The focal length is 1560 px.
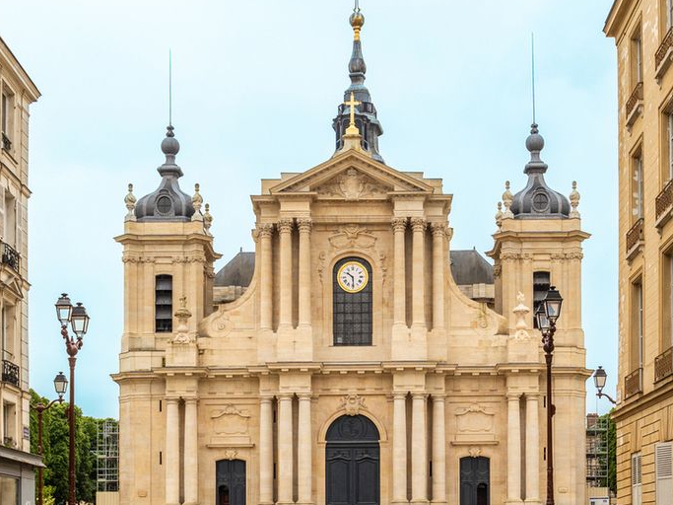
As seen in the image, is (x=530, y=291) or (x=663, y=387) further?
(x=530, y=291)

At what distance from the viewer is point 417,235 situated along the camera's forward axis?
69.6 m

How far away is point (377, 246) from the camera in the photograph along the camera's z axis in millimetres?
70529

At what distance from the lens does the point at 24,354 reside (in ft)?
123

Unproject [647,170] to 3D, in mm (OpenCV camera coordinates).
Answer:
(6150, -1625, 30973)

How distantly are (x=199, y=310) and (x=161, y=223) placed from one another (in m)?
4.61

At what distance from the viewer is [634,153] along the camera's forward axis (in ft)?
108

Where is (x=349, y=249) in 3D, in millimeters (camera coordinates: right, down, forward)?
(577, -155, 70514)

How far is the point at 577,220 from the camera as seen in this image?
2939 inches

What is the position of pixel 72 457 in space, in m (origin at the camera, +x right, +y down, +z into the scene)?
(-4.82, 3.73, 28.47)

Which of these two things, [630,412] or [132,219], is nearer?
[630,412]

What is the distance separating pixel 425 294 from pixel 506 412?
6.39 metres

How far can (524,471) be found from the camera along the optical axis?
69278 mm

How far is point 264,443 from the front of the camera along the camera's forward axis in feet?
227

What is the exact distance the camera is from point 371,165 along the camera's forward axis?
69.9 meters

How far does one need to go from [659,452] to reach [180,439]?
4376 centimetres

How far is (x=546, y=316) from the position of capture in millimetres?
29428

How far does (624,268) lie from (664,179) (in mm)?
4548

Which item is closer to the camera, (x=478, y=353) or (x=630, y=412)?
(x=630, y=412)

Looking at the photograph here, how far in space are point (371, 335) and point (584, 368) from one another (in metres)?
9.83

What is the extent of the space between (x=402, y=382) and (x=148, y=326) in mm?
12821
